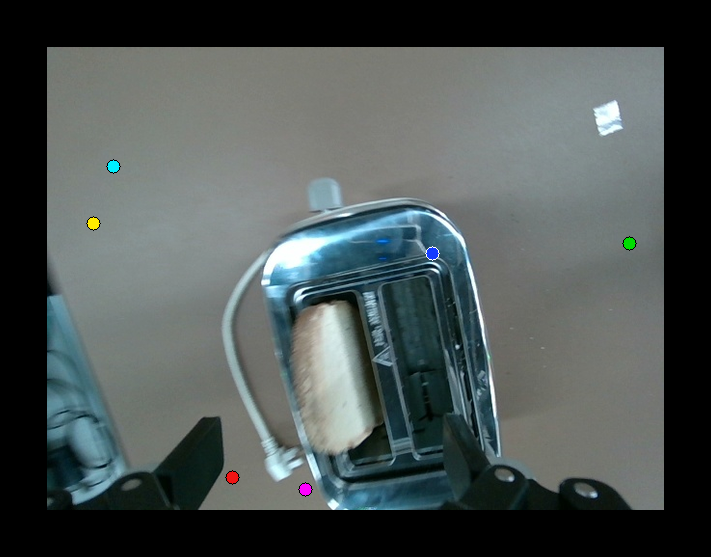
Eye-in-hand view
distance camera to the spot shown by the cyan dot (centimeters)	44.5
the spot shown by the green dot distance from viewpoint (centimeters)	42.4
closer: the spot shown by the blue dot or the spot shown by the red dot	spot shown by the blue dot
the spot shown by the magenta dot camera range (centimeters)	50.6
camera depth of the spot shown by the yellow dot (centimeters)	45.9
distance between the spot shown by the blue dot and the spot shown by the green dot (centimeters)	30.9
